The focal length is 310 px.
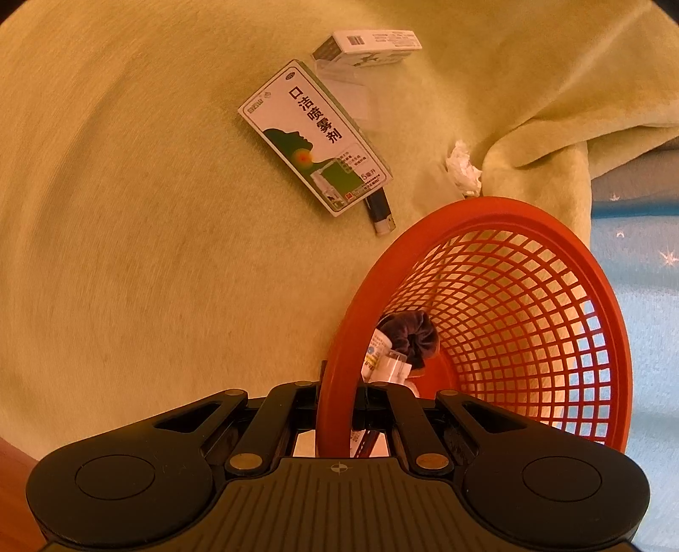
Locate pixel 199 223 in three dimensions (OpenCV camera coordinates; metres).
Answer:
(-0.093, -0.049, 0.201)

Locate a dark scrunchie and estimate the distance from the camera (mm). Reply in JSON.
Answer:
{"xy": [410, 336], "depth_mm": 236}

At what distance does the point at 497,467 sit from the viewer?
1.97 inches

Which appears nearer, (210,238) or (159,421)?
(159,421)

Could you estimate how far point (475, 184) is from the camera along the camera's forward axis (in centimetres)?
34.8

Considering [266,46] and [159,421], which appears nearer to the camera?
[159,421]

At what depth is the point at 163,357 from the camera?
19.0 cm

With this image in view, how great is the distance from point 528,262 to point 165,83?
281 mm

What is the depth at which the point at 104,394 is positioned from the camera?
164mm

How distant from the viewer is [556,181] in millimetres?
283

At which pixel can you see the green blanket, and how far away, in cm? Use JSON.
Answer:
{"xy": [149, 255], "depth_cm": 18.2}

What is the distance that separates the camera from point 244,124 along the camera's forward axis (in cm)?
21.2

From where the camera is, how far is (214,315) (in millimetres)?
210

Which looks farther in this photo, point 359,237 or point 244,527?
point 359,237

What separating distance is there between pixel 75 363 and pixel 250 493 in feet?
0.62

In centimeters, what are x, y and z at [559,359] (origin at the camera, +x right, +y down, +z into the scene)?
(15.5, 4.4, 16.6)

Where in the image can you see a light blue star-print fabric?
(649, 263)

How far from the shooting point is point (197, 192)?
198 millimetres

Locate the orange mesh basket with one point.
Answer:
(531, 323)

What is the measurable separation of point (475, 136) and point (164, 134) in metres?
0.39
